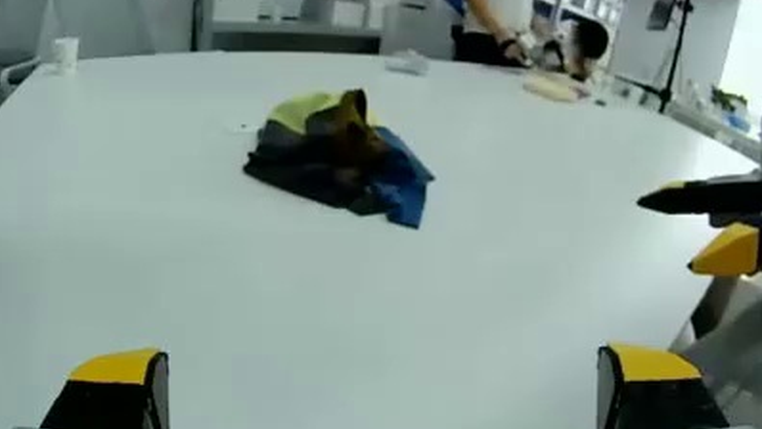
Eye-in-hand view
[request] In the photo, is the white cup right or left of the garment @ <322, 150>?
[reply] Left
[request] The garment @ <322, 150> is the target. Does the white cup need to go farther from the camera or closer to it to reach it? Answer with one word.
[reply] Closer
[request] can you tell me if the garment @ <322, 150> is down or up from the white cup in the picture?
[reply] Down
